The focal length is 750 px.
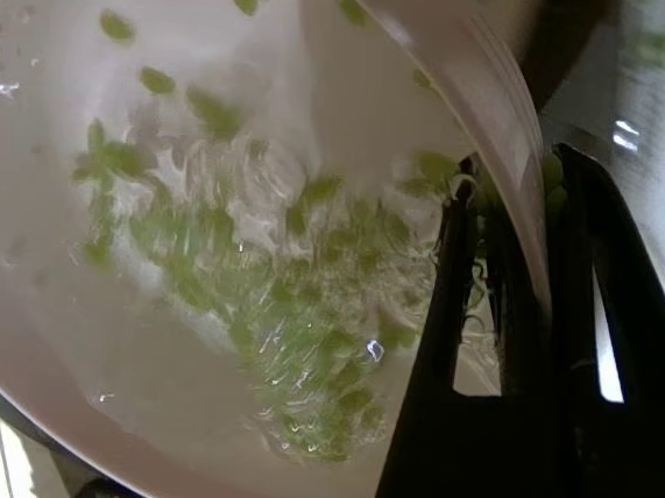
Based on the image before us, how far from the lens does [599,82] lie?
0.331m

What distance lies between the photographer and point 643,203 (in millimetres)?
344

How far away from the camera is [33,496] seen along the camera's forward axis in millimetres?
727

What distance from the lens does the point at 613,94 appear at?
0.330 m
